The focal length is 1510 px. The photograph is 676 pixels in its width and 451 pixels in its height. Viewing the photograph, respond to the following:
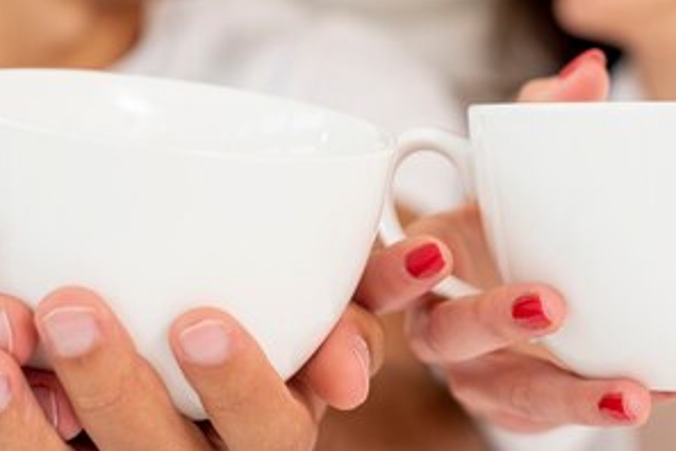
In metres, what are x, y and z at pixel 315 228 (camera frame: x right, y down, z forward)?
(-0.01, 0.00, 0.50)

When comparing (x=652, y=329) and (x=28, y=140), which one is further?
(x=652, y=329)

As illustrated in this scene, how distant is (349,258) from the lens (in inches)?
20.7

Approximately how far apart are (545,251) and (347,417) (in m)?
0.40

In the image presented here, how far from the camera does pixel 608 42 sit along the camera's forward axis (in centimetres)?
124

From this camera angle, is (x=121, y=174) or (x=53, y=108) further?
(x=53, y=108)

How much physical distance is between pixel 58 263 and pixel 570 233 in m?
0.18

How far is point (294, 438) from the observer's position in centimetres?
55

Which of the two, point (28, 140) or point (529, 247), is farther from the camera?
point (529, 247)

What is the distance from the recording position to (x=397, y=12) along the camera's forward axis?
52.4 inches

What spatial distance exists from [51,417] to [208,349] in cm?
7

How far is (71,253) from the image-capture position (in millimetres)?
483

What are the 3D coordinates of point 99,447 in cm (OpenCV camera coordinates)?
(-8, 8, 53)

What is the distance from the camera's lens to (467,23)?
1296mm

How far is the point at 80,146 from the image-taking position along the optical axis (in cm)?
46

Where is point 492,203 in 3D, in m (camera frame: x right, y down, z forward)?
(0.06, -0.01, 0.58)

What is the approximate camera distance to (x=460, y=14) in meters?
1.32

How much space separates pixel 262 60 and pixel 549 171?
0.64 meters

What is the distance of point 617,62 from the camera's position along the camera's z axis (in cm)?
126

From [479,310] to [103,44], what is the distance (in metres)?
0.70

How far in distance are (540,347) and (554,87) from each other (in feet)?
0.37
